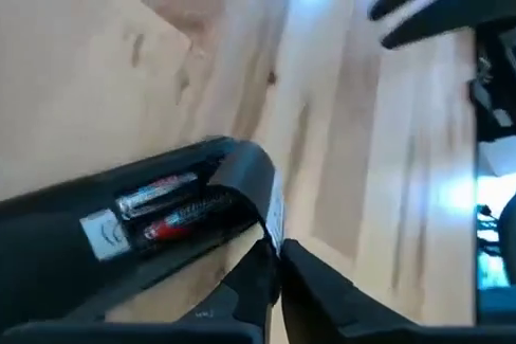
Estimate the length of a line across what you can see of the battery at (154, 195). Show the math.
Real size ~ 3.0 cm
Opposite edges: (120, 210), (197, 179)
Size in pixels = sqrt((197 - 120)**2 + (210 - 179)**2) = 83 px
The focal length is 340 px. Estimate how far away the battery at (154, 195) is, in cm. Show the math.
Depth = focal length * real size / size in pixels = 340 * 3.0 / 83 = 12.3 cm
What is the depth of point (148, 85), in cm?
13.6
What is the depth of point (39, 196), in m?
0.101
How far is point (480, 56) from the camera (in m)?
0.410
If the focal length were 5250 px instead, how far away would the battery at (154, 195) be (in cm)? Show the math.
Depth = focal length * real size / size in pixels = 5250 * 3.0 / 83 = 189.8 cm
